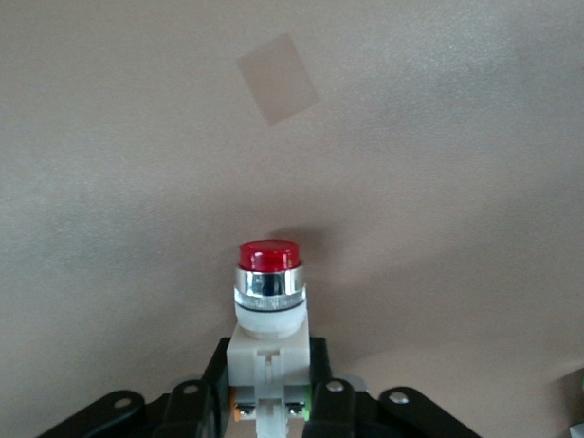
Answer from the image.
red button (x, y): column 269, row 302
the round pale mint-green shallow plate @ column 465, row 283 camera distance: not in view
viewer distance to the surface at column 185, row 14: 14.4 centimeters
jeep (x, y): can't see any jeep
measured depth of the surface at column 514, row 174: 15.4 centimeters
